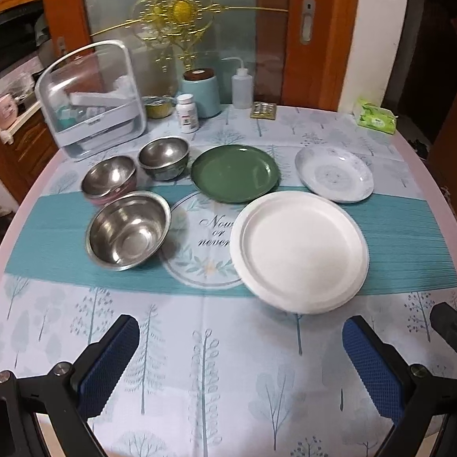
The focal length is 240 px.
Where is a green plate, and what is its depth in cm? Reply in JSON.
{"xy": [235, 173], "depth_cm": 47.2}
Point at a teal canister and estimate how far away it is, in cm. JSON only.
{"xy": [201, 93], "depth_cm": 53.8}
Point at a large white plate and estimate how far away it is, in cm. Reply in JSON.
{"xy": [299, 252], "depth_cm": 38.2}
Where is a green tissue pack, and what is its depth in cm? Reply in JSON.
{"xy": [376, 117], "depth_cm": 58.6}
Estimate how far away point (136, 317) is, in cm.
32.6
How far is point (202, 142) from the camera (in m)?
0.54
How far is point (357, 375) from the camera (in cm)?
27.7
